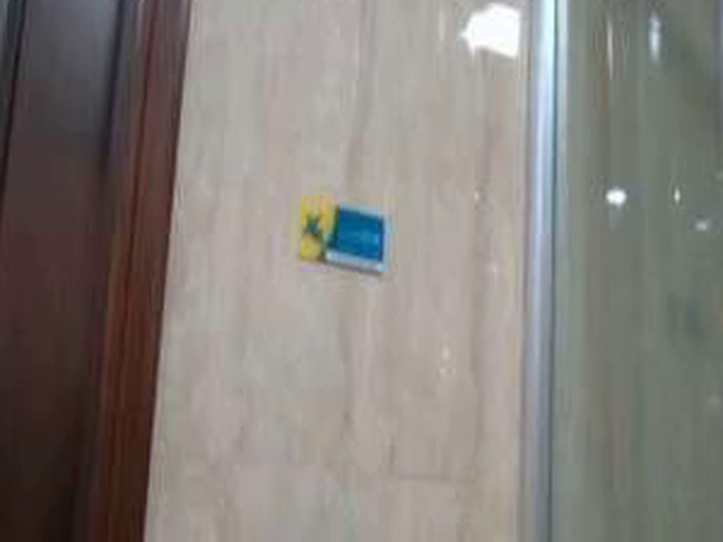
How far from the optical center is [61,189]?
3.593ft

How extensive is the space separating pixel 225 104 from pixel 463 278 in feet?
1.209

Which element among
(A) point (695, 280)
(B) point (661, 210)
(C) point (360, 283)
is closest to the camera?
(A) point (695, 280)

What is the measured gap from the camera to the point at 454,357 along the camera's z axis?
1109mm

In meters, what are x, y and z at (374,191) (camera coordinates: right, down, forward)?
(0.021, -0.083, 1.128)

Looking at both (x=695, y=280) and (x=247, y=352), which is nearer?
(x=695, y=280)

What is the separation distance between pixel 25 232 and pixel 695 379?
2.751ft

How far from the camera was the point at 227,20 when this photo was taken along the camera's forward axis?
1126mm

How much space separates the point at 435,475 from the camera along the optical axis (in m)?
1.067

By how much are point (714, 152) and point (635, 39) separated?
274 mm

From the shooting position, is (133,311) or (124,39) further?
(124,39)

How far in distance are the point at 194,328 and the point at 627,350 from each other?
0.559m

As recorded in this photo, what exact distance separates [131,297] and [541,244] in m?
0.567

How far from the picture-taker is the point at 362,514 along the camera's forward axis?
103.0 cm

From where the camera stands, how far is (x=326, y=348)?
106.2cm

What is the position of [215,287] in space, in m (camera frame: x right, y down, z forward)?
(-0.181, 0.019, 1.042)

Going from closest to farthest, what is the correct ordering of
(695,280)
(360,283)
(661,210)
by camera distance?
(695,280) < (661,210) < (360,283)

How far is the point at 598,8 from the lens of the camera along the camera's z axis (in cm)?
120.3

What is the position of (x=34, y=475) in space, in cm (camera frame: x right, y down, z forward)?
(-39.4, 19.1, 102.3)

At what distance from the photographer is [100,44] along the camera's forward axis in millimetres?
1143

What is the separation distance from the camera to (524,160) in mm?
1203

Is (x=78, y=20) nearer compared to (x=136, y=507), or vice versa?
(x=136, y=507)

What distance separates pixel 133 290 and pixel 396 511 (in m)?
0.388
